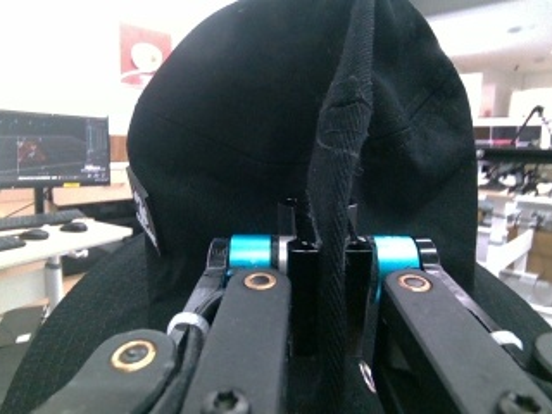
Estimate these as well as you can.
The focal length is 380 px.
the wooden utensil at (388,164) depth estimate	Wooden utensil not visible.
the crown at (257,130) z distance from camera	13 centimeters.
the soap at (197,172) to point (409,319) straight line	Not in the image.
